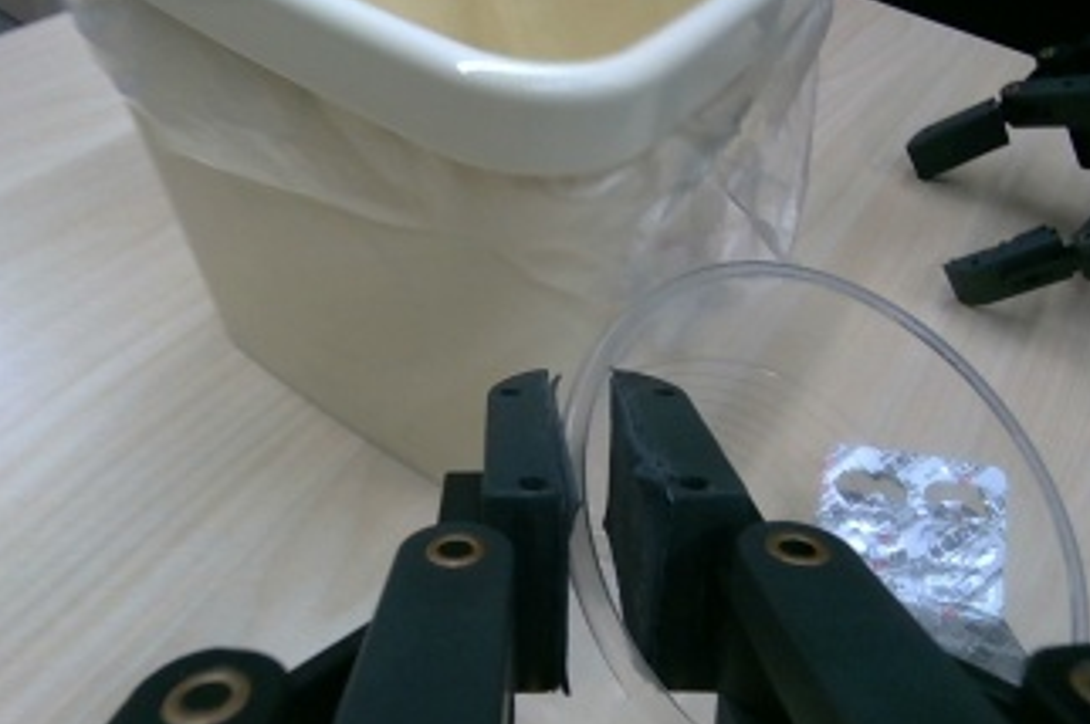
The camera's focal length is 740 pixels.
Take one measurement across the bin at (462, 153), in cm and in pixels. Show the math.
True size: about 17.5 cm
Opposite edges: (184, 228), (793, 228)
Size in the image = 793 - 184 = 609 px
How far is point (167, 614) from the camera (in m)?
0.205
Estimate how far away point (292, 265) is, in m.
0.192
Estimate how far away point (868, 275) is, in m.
0.322
